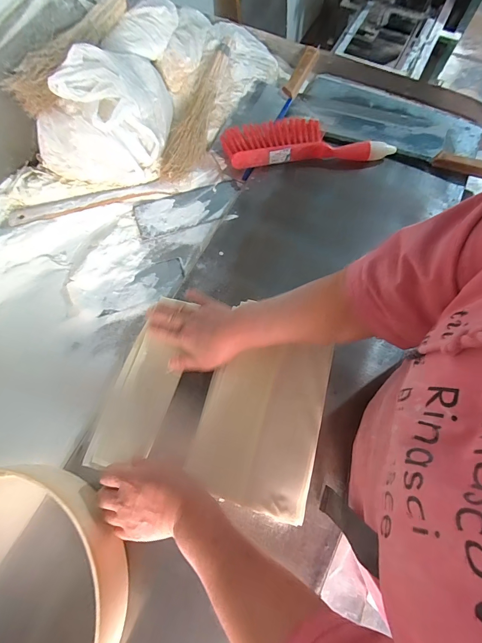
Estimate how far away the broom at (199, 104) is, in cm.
60.7
